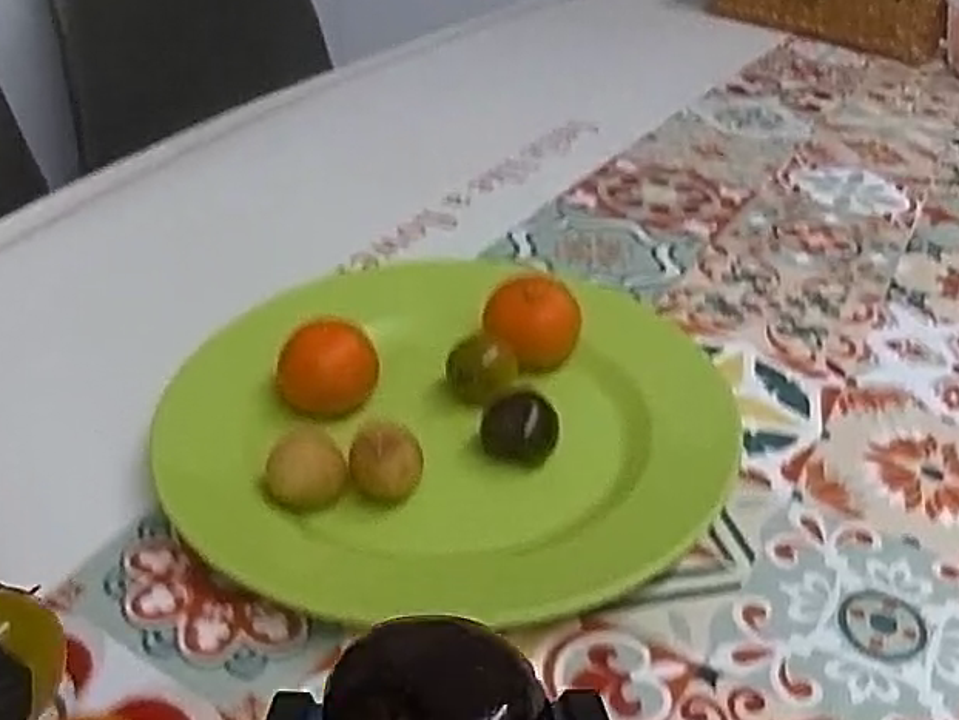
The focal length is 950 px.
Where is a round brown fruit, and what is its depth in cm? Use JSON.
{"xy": [383, 447], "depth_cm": 32.1}
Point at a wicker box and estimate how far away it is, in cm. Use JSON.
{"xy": [870, 2], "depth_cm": 82.6}
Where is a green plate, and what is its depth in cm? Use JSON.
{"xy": [501, 545], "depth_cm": 31.8}
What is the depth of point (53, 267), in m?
0.504
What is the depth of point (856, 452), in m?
0.357
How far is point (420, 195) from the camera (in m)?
0.553
